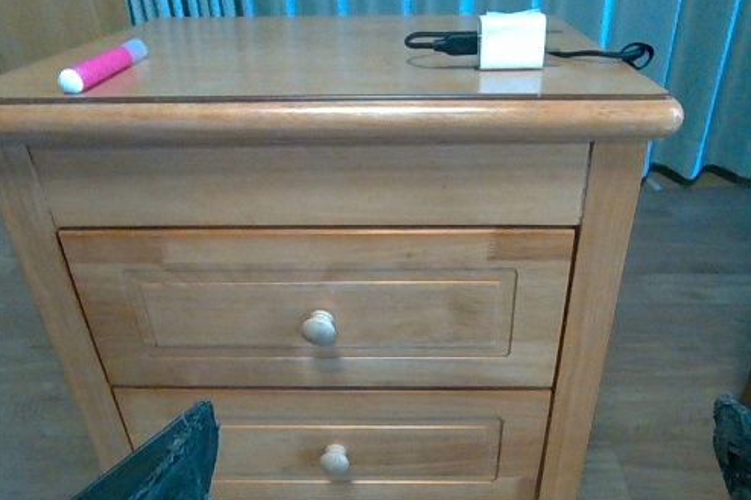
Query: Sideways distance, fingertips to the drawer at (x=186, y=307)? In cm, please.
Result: Just about 17.9 cm to the left.
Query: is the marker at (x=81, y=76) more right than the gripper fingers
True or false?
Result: False.
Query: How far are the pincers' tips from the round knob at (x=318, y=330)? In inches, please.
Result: approx 14.1 in
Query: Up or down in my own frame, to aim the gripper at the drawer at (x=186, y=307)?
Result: In gripper coordinates, the vertical direction toward the drawer at (x=186, y=307) is down.
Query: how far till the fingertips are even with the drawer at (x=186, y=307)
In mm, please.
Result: Roughly 318 mm.
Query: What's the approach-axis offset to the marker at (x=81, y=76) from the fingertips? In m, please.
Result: 0.336 m.
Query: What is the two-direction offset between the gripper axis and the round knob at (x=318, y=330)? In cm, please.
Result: Move the gripper 7.4 cm to the left and 18.8 cm down.
